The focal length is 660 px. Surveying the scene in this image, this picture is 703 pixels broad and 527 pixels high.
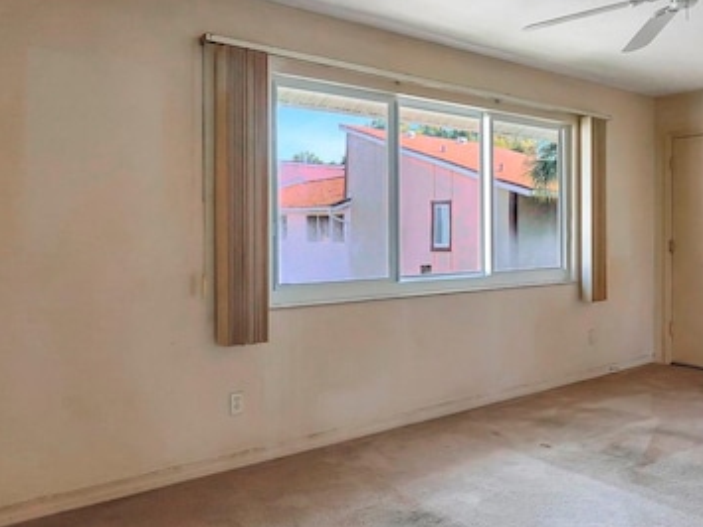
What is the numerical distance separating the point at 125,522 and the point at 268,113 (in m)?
2.05

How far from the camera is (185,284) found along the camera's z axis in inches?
130

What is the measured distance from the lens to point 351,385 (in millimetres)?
3911

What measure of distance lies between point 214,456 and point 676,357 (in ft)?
14.6

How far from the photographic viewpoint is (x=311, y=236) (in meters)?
3.80

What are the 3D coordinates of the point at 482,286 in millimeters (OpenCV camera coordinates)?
(929, 164, 4637)

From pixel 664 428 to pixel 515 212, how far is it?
187 cm

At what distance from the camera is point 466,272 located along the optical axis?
15.3 feet

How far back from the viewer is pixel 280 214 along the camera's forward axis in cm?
365

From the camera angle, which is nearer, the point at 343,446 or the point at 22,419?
the point at 22,419

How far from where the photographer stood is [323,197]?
3.85m

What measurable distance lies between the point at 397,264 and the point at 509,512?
5.80ft

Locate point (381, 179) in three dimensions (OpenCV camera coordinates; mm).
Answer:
(189, -518, 4121)

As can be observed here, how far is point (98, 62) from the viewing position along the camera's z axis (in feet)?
10.1

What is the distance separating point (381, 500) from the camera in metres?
2.99

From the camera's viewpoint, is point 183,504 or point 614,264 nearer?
point 183,504

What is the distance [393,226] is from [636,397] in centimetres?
228

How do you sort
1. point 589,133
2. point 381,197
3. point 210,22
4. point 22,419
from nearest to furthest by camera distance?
point 22,419, point 210,22, point 381,197, point 589,133

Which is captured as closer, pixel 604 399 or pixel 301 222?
pixel 301 222

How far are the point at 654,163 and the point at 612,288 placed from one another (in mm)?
1284

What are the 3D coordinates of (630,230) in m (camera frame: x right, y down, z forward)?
(2.47, -0.28, 5.76)

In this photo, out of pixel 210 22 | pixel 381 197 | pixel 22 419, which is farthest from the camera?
pixel 381 197

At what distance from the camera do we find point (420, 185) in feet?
14.3
